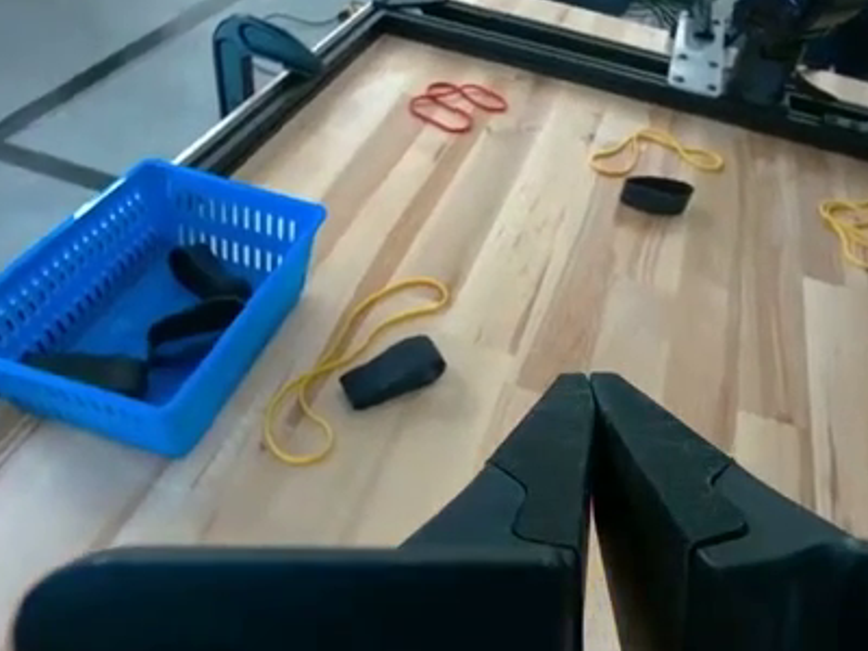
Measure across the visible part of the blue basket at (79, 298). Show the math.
Actual span: about 15.0 cm
Edge pixels: (45, 415), (214, 176)
Span in pixels = sqrt((214 - 45)^2 + (415 - 176)^2) = 293 px
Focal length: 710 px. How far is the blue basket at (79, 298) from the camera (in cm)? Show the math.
Depth = focal length * actual span / span in pixels = 710 * 15.0 / 293 = 36.3 cm
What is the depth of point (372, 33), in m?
0.668
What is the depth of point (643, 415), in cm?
8.8
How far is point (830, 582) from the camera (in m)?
0.038
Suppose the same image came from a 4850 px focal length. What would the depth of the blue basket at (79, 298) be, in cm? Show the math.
Depth = focal length * actual span / span in pixels = 4850 * 15.0 / 293 = 248.3 cm
